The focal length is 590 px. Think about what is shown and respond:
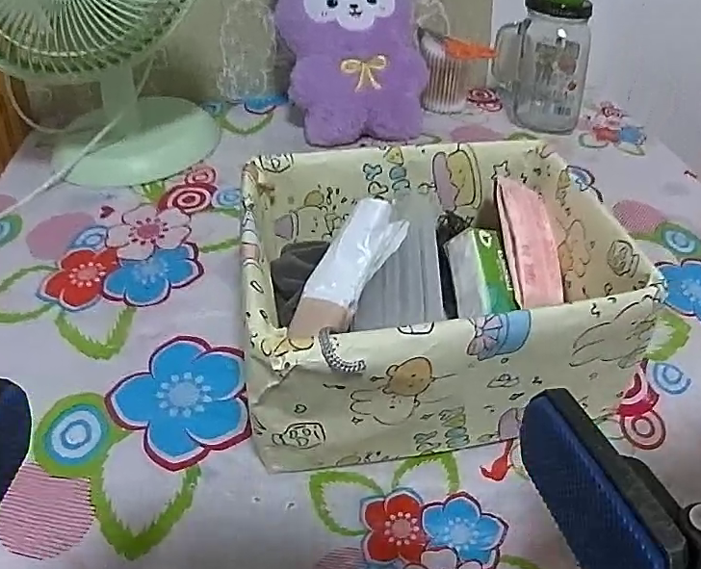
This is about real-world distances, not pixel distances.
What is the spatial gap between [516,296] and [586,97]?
0.482 metres

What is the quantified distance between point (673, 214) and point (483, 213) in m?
0.231

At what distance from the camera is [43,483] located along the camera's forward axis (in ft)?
0.895

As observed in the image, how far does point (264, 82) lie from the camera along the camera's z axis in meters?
0.656

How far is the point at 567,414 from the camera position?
103 millimetres

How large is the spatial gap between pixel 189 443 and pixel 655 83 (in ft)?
2.537

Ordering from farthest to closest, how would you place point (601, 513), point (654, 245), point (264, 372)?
point (654, 245), point (264, 372), point (601, 513)

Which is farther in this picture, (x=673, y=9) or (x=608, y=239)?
(x=673, y=9)

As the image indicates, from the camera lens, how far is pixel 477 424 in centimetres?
28.2

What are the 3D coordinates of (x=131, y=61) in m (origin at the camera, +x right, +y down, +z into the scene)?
(-0.179, -0.183, 0.440)

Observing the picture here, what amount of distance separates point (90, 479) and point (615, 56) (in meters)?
0.769

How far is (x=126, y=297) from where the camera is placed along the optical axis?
0.390 m

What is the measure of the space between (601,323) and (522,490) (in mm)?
97

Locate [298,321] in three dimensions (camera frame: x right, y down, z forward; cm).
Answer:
(-2.4, 1.7, 28.0)

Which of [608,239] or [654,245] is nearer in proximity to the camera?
[608,239]

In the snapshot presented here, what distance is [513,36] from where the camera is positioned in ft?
1.852

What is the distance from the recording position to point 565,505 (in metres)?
0.097

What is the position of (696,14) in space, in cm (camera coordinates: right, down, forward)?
(51.1, -35.9, 67.8)

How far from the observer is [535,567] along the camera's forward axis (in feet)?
0.825

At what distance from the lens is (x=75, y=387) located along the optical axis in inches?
12.79

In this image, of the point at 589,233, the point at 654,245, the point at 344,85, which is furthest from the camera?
the point at 344,85

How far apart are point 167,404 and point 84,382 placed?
0.057m

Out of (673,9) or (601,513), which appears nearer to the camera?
(601,513)
